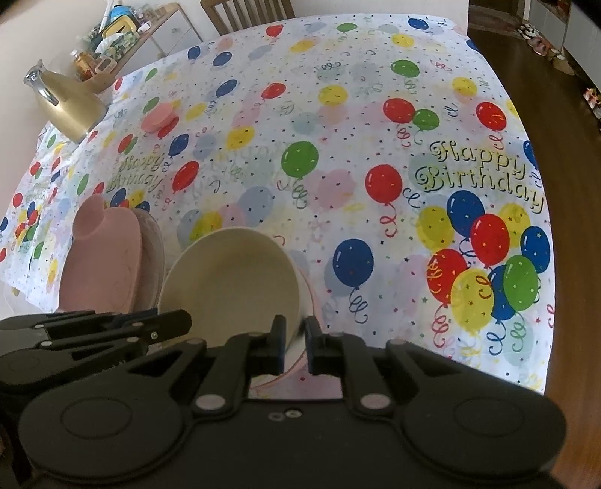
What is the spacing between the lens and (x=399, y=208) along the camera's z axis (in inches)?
10.29

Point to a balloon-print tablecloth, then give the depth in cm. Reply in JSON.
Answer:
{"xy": [338, 131], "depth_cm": 31.3}

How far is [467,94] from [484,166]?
0.131 m

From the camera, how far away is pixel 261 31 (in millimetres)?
467

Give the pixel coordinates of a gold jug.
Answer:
(71,105)

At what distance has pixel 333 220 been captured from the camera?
0.278 m

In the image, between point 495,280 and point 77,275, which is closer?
point 495,280

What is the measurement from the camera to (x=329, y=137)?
314 millimetres

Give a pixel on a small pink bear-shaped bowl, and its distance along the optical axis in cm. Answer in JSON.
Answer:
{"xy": [160, 116], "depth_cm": 42.1}

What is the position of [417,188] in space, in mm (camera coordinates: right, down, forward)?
(126, -70, 263)

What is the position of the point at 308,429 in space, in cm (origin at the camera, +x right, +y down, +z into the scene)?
(0.3, 3.5, 4.9)

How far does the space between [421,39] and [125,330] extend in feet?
1.873

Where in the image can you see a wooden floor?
[564,94]

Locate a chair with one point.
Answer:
[247, 11]

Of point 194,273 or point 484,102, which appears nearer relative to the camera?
point 194,273

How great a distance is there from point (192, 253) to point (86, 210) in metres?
0.287

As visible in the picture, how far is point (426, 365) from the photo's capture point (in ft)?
0.241

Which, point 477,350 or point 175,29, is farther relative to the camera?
point 175,29

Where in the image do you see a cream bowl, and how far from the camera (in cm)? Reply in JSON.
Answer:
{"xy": [233, 285], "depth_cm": 19.2}

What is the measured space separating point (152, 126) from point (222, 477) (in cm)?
53.3

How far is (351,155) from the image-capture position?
297 mm

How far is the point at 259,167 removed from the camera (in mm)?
329

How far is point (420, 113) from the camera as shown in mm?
291
